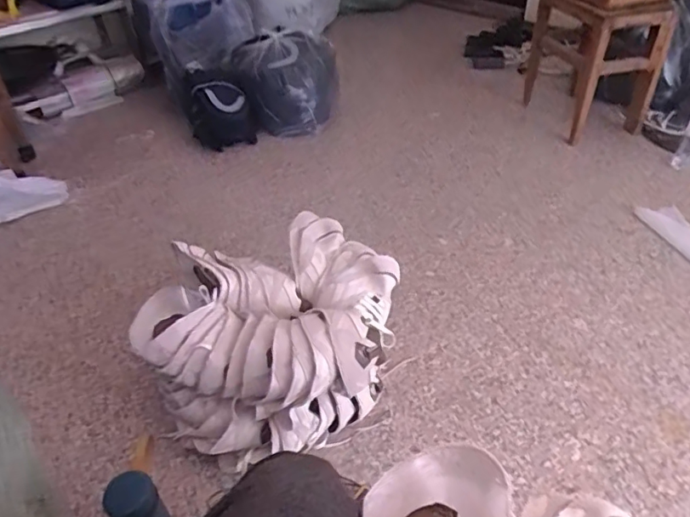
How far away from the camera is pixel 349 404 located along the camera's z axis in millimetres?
937

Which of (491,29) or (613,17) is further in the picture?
(491,29)

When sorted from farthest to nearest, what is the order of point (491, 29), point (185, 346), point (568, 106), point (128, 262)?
point (491, 29) > point (568, 106) > point (128, 262) > point (185, 346)

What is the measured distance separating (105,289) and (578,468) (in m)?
1.055

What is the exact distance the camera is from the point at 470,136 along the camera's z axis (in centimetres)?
165.5

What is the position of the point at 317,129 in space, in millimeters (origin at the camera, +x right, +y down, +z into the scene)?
(-81, -382, 1571)

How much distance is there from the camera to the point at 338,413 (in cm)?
92.6

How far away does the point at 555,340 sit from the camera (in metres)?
1.097

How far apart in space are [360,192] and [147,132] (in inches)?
25.22

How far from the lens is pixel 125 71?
1683mm

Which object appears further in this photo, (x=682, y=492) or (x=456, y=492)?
(x=682, y=492)

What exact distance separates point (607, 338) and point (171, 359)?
0.861 meters

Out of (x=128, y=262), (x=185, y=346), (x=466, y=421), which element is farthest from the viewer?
(x=128, y=262)

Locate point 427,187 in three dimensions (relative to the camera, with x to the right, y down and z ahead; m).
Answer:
(0.227, -0.195, 1.455)

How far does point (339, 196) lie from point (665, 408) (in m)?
0.868

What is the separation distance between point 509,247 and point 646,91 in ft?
2.478

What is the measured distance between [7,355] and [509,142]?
148.6cm

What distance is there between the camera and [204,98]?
1.415 metres

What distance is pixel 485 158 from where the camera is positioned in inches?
63.65

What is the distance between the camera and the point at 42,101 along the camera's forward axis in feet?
5.596

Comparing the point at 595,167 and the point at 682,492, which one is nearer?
the point at 682,492

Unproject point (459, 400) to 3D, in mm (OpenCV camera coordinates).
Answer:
(218, 271, 1008)

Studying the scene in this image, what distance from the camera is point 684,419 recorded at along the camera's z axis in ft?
3.158
